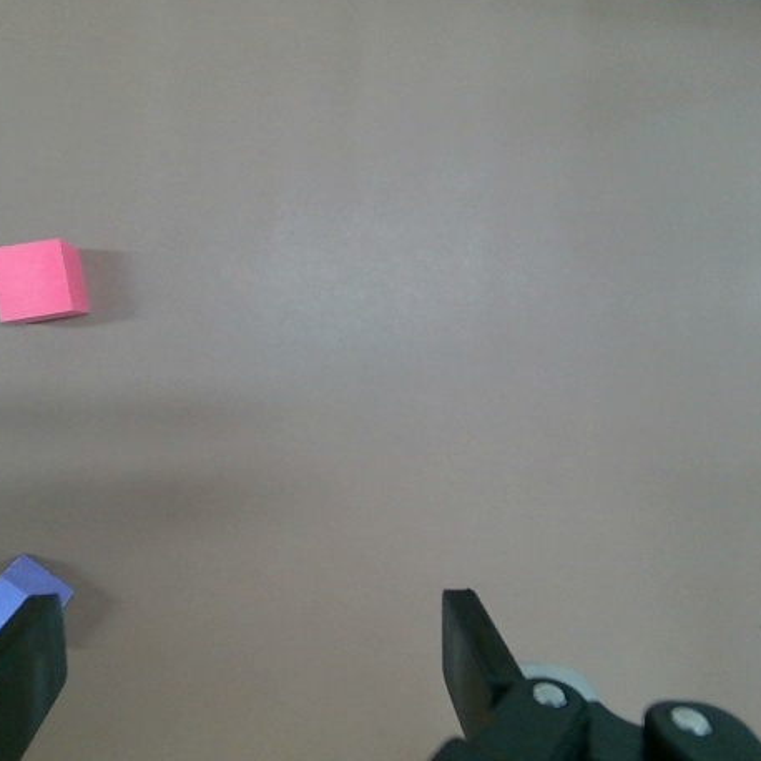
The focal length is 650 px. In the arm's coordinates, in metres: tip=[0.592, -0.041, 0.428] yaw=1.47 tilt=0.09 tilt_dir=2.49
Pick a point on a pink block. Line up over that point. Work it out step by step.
Pink block: pixel (37, 278)
Going straight down, the gripper lands at: (260, 411)
Gap right in the image ≈ -0.178 m
Gap up in the image ≈ 0.118 m
Image right, in the arm's axes = (cos(yaw), sin(yaw)) = (cos(1.47), sin(1.47)) = (0.101, 0.995)
Image up, in the arm's axes = (-sin(yaw), cos(yaw)) = (-0.995, 0.101)
Move = gap right × image right + gap up × image up = -0.178 × (0.101, 0.995) + 0.118 × (-0.995, 0.101) = (-0.135, -0.165) m
Goal = tip + move = (0.592, -0.041) + (-0.135, -0.165) = (0.457, -0.206) m
Distance to move = √((-0.135)² + (-0.165)²) = 0.213 m
Lined up before moving (within 0.02 m)? 0.213 ≥ 0.02, so no
